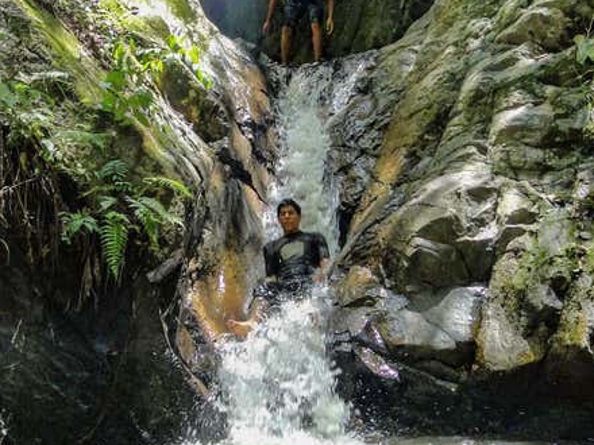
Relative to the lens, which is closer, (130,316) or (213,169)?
(130,316)

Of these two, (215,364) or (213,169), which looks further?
(213,169)

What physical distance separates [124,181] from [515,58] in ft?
15.4

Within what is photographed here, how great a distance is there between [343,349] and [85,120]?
302 centimetres

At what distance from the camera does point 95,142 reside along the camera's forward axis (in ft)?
14.7

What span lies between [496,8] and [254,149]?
3565 mm

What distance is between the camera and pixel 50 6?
5.45 meters

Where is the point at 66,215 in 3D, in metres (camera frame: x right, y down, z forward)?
(-1.62, -0.05, 4.24)

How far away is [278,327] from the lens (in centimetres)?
625

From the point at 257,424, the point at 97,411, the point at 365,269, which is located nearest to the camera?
the point at 97,411

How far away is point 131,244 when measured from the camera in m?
4.59

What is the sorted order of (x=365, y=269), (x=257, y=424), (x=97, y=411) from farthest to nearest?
1. (x=365, y=269)
2. (x=257, y=424)
3. (x=97, y=411)

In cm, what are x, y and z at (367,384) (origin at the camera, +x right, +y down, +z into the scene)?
(61, 143, 546)

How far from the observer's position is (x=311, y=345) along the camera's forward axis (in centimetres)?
594

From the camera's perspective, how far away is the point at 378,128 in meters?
8.59

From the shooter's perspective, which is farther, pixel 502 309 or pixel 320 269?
pixel 320 269

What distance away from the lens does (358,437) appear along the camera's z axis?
507 centimetres

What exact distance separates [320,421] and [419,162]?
3283 millimetres

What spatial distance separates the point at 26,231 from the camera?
13.8 feet

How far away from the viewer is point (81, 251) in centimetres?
439

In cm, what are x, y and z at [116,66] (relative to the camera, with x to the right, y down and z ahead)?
(-165, -142, 560)

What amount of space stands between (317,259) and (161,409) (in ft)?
9.68

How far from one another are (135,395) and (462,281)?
10.0ft
